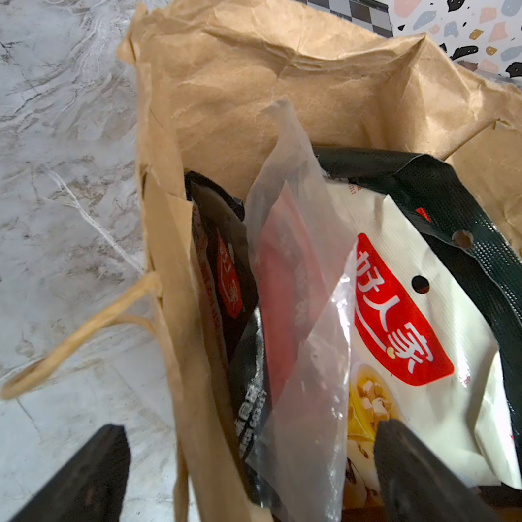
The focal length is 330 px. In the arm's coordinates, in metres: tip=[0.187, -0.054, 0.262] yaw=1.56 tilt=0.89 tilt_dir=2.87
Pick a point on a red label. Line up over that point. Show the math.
Red label: pixel (395, 332)
Where the gripper would land: (176, 405)
Error right in the picture ≈ 0.073 m
Error up in the picture ≈ 0.034 m
Picture right, in the arm's axes = (cos(yaw), sin(yaw)) = (cos(1.56), sin(1.56)) = (0.011, 1.000)
Picture up, in the arm's axes = (-sin(yaw), cos(yaw)) = (-1.000, 0.011)
Move = error right × picture right + error up × picture up = 0.073 × (0.011, 1.000) + 0.034 × (-1.000, 0.011) = (-0.033, 0.073) m
New position = tip + move = (0.187, -0.054) + (-0.033, 0.073) = (0.154, 0.019) m
Length of the move = √((-0.033)² + 0.073²) = 0.080 m
Lined up before moving (within 0.02 m)? 0.080 ≥ 0.02, so no
